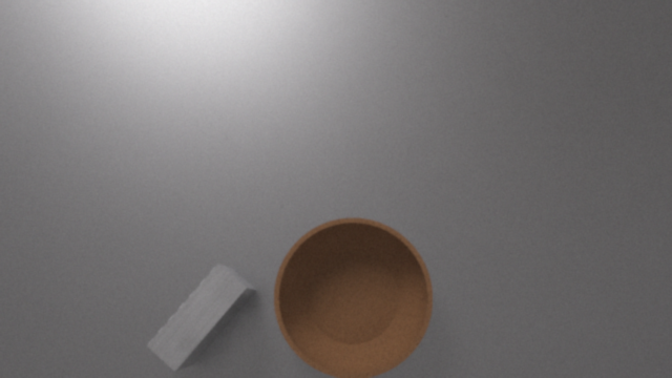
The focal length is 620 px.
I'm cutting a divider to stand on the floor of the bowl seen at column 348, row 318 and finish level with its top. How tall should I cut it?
Roughly 3cm
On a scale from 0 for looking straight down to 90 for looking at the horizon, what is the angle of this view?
Roughly 11 deg
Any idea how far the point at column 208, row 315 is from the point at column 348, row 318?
Roughly 11cm
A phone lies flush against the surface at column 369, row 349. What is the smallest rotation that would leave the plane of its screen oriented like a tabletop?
Roughly 42 deg
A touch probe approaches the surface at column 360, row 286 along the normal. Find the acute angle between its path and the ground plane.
Roughly 90 deg
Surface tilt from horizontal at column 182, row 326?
Roughly 0 deg
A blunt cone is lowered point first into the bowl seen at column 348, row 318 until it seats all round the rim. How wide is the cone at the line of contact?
Roughly 11cm
